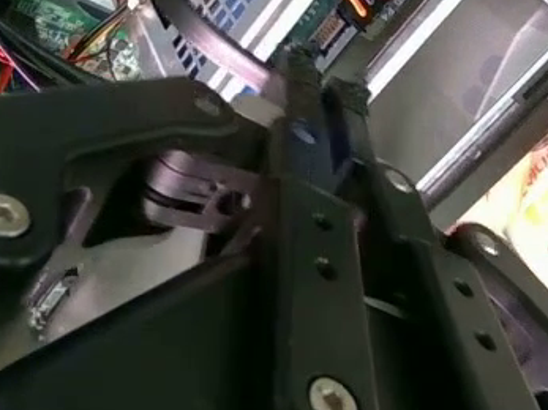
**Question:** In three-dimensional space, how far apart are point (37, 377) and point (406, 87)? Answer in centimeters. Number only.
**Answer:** 22.6

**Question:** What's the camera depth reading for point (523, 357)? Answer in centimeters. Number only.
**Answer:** 10.7

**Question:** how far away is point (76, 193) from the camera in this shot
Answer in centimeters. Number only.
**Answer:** 8.6

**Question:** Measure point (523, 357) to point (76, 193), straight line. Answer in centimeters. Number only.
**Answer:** 7.6

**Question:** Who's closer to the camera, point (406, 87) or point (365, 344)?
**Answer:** point (365, 344)

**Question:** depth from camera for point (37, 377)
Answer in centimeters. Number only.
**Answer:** 6.2

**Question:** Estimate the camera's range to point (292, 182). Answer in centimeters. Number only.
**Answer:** 9.8

